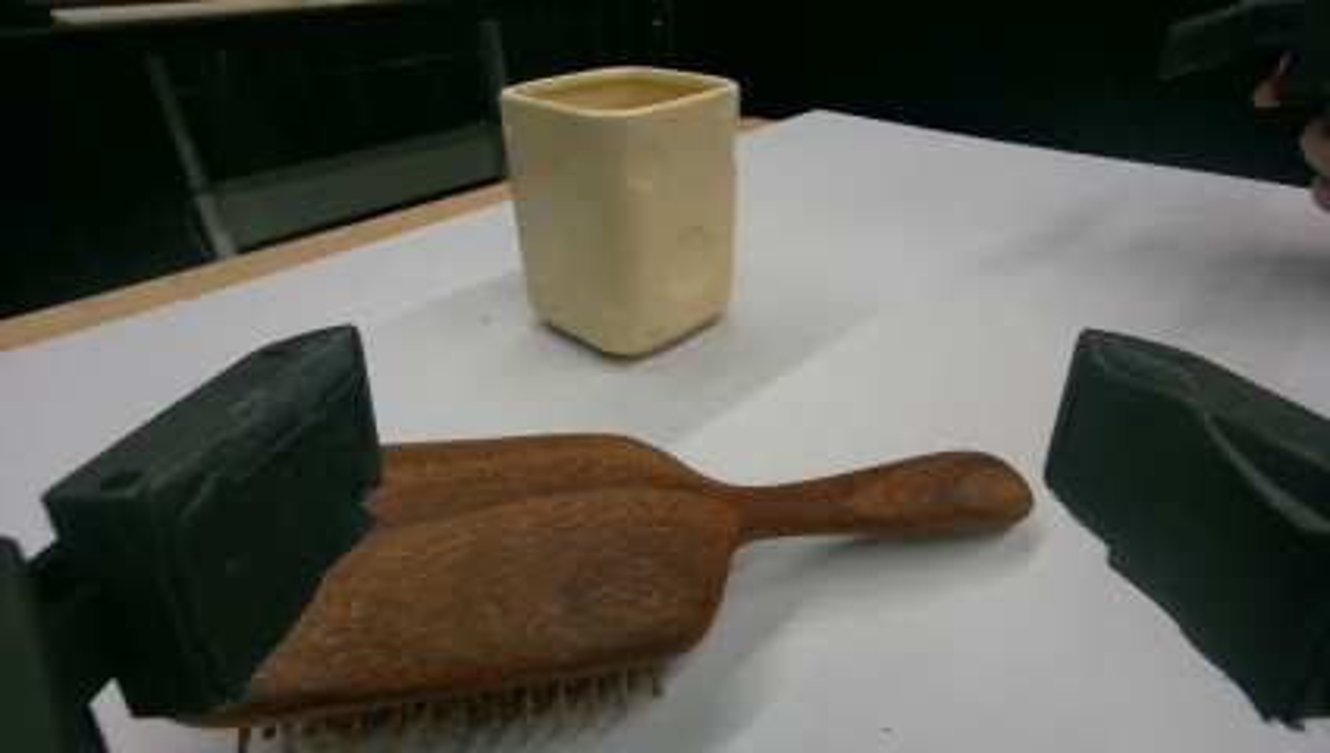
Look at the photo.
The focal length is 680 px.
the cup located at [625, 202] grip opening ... 9.8 centimeters
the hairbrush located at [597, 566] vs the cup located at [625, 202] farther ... The cup
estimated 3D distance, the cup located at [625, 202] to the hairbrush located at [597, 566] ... 15.1 centimeters
